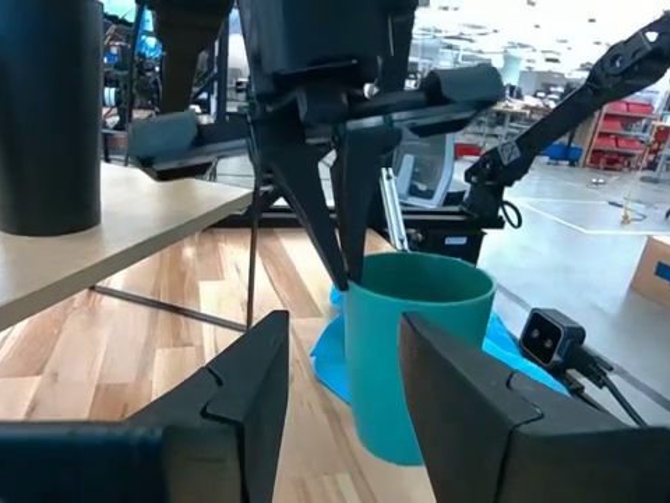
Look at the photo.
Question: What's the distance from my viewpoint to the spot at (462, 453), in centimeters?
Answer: 7.4 centimeters

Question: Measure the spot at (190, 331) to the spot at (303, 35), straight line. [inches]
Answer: 12.4 inches

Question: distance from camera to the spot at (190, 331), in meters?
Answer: 0.431 meters

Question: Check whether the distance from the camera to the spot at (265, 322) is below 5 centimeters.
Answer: No

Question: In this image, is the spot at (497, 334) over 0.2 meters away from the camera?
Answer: Yes

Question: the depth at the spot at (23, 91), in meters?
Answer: 0.217 meters

